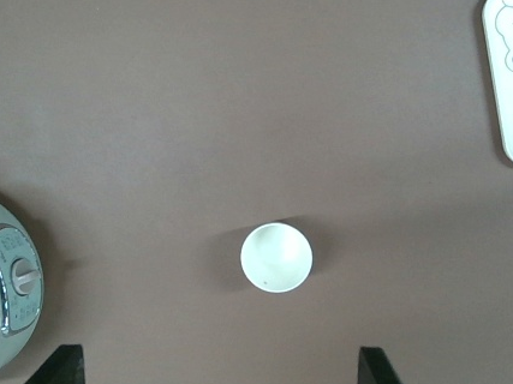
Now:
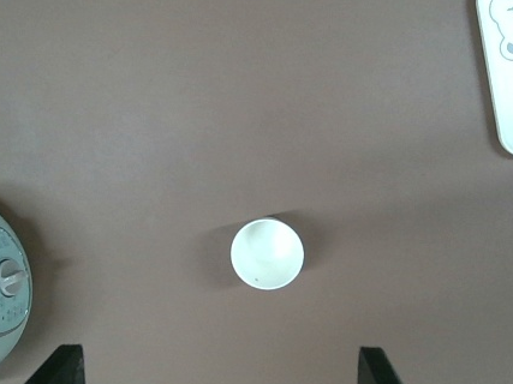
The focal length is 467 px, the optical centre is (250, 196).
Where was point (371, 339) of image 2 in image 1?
[374, 341]
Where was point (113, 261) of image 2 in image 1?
[123, 262]
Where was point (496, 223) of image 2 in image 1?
[500, 231]
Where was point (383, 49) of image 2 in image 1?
[392, 60]
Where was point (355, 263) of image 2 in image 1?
[361, 268]
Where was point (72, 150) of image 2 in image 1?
[86, 153]
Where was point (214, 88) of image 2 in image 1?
[226, 94]
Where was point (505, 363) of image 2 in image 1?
[507, 369]
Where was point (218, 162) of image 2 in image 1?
[228, 167]
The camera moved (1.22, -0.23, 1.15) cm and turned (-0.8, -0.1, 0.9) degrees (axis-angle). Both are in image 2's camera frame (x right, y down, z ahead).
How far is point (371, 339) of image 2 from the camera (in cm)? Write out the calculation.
In image 1: (374, 341)
Lens distortion: small
Without the rotation = (374, 341) rotated by (0.8, 0.1, -0.9) degrees = (377, 332)
Shift in y = 332 - 339 = -7 px, too small to triangulate
Estimated depth: about 59.2 cm
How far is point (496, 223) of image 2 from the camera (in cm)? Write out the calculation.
In image 1: (500, 231)
Lens distortion: small
Without the rotation = (500, 231) rotated by (0.8, 0.1, -0.9) degrees = (501, 221)
Shift in x = 501 - 496 = 5 px, too small to triangulate
Estimated depth: about 57.7 cm
